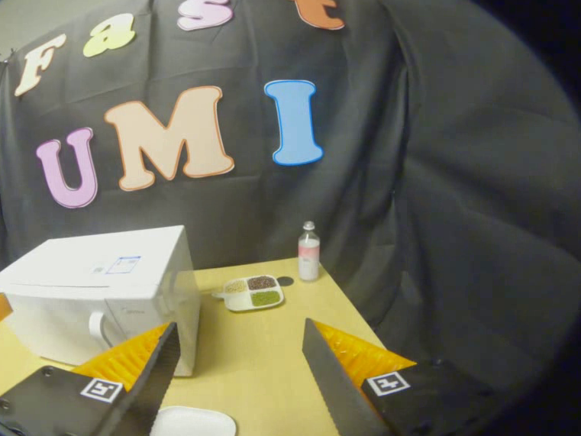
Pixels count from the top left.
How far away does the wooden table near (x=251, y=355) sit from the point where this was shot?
16.5in
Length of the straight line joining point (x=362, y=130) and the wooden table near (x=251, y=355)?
30.3in
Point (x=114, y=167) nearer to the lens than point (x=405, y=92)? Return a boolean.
true
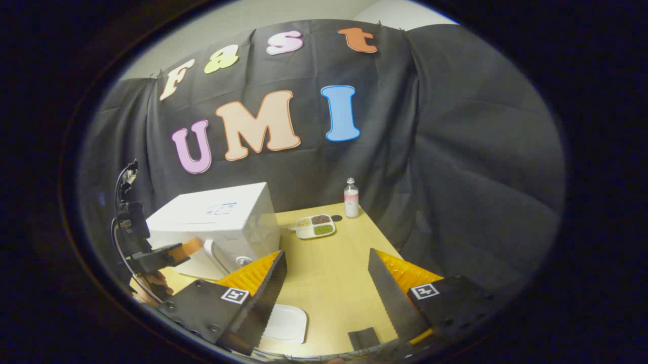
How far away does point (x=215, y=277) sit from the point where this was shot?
13.2in
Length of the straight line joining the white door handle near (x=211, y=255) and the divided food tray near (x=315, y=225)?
17.3in
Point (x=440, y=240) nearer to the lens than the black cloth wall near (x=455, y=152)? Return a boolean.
false
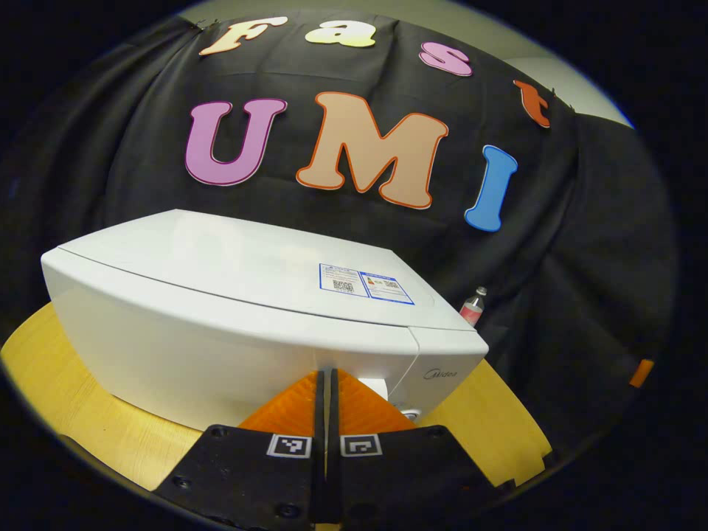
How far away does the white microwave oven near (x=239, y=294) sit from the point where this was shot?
5.3in
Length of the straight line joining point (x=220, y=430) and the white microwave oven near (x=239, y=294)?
3.8in
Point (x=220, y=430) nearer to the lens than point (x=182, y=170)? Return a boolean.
true
